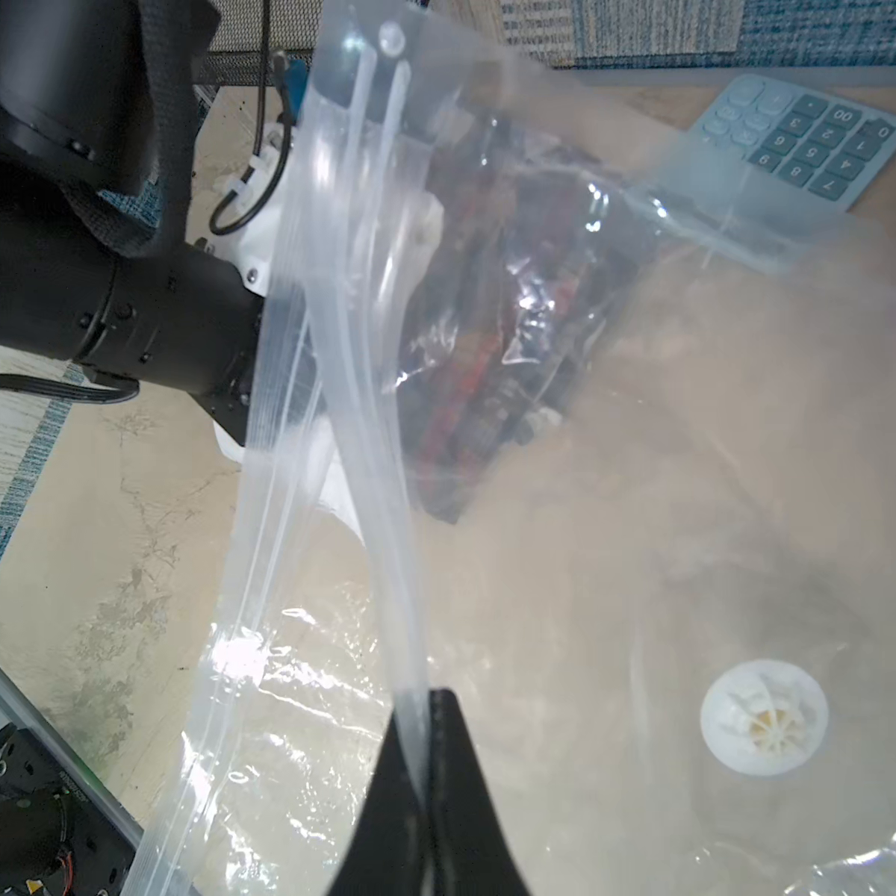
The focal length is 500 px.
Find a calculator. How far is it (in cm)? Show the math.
Location: (821, 141)
Endpoints: (723, 92), (882, 168)
Span in the image = sqrt((882 - 723)**2 + (168 - 92)**2) = 176 px
Physical span ~ 11.7 cm
Depth = focal length * physical span / span in the image = 500 * 11.7 / 176 = 33.2 cm
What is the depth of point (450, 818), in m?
0.065
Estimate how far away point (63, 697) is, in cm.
50.5
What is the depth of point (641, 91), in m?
0.427
